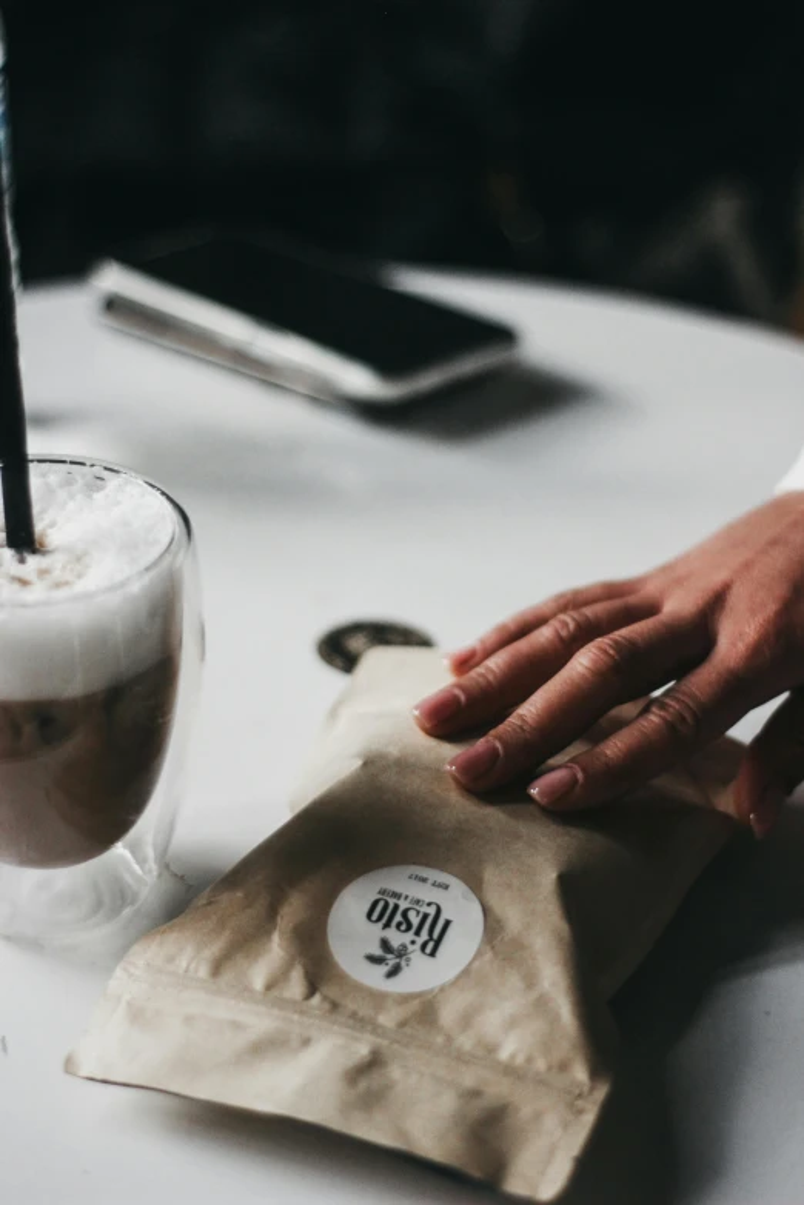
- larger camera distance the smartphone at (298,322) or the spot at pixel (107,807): the smartphone at (298,322)
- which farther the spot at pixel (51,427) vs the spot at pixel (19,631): the spot at pixel (51,427)
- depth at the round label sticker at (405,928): 43.4cm
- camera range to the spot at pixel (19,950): 45.1cm
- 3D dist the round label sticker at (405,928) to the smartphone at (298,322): 27.2cm
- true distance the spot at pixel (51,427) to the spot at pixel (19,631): 21.6cm
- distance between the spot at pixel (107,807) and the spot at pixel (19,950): 3.7cm
